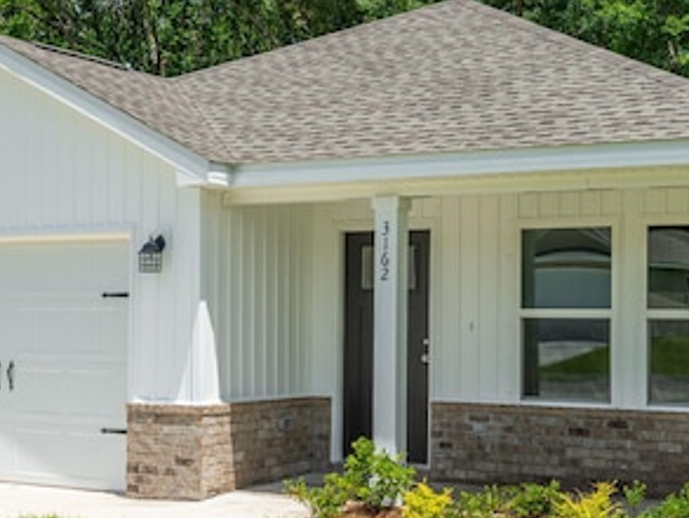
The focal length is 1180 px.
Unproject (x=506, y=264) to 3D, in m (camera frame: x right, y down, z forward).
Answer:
(1.40, 0.05, 10.14)

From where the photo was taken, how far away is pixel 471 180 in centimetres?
907

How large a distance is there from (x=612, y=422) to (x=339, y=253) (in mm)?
2979

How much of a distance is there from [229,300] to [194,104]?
2.34m

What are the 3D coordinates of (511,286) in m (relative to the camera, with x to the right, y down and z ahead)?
(1.44, 0.23, 10.11)

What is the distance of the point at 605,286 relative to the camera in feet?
32.2

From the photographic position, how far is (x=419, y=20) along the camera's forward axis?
505 inches

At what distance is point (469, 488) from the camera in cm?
1005

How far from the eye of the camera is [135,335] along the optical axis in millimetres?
9862

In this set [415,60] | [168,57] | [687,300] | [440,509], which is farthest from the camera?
[168,57]

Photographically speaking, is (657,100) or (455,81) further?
(455,81)

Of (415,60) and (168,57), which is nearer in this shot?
(415,60)

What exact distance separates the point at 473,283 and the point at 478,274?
0.30 feet

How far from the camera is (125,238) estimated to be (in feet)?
33.1

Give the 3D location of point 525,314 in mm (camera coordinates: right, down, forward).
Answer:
(1550, 475, 10055)

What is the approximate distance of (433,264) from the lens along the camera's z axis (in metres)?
10.4

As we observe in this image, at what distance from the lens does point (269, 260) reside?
10494mm

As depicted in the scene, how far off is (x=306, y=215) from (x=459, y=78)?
74.1 inches

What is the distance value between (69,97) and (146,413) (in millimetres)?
2707

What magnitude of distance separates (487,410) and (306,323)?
76.8 inches

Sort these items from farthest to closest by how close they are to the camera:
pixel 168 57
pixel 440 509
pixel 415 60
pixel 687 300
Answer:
1. pixel 168 57
2. pixel 415 60
3. pixel 687 300
4. pixel 440 509

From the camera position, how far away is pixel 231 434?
9.83 meters
